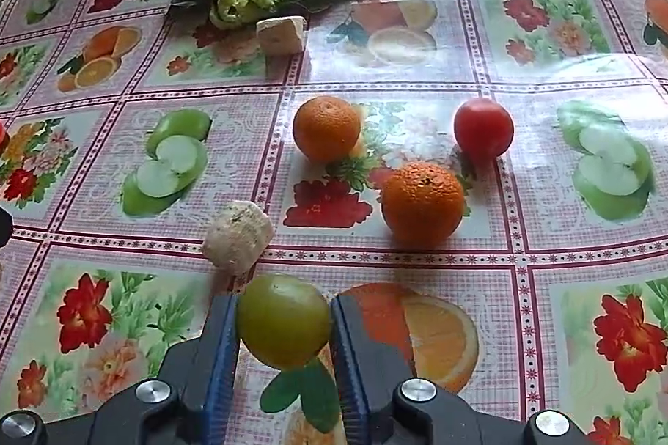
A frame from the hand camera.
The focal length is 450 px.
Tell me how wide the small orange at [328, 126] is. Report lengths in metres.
0.034m
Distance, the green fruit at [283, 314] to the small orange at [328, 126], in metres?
0.129m
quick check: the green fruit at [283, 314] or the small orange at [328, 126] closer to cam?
the green fruit
